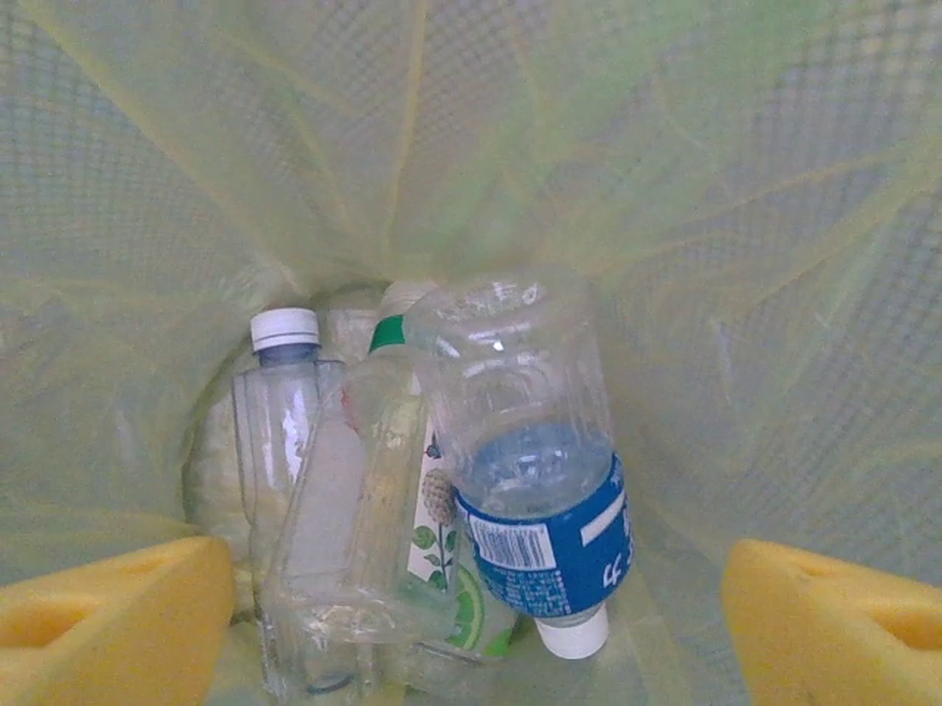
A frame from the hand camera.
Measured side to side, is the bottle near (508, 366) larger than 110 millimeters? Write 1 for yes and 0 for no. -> 0
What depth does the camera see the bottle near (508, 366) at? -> From the viewpoint of this photo, the bottle near (508, 366) is 18.1 centimeters away.
